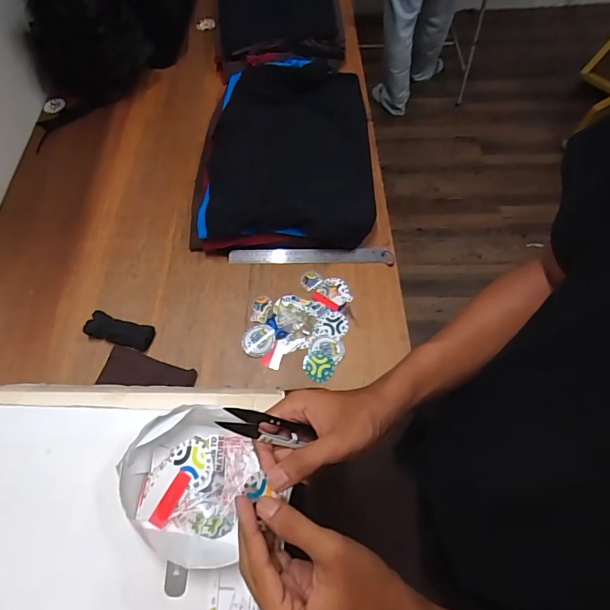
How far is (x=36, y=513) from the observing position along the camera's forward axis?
0.505 m

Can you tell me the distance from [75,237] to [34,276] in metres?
0.116

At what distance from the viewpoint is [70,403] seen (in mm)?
556

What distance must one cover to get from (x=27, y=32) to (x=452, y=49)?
224.9 centimetres

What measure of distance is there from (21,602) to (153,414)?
0.758 ft

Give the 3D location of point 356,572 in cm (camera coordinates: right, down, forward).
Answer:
(3.5, 18.8, 31.5)

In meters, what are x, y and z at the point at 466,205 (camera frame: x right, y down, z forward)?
(0.744, -0.470, 1.917)

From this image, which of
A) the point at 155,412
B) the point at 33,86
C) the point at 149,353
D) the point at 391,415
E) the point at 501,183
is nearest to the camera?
the point at 391,415

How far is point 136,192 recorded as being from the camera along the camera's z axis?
0.924 meters

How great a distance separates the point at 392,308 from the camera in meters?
0.803

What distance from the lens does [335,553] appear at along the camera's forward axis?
31.4 cm

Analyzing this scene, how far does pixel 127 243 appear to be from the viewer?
86.9 cm

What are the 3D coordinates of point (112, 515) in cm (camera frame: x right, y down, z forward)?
(-23.2, 25.0, 50.7)

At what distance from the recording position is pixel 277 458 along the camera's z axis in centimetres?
37.3

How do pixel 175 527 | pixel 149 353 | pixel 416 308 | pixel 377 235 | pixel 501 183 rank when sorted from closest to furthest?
1. pixel 175 527
2. pixel 149 353
3. pixel 377 235
4. pixel 416 308
5. pixel 501 183

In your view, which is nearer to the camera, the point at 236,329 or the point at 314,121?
the point at 236,329

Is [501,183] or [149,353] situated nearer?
[149,353]

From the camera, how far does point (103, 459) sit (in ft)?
1.739

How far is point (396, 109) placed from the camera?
82.84 inches

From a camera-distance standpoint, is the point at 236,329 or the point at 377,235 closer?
the point at 236,329

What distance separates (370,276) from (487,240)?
123.9cm

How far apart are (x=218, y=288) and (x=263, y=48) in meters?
0.684

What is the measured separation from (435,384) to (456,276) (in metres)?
1.444
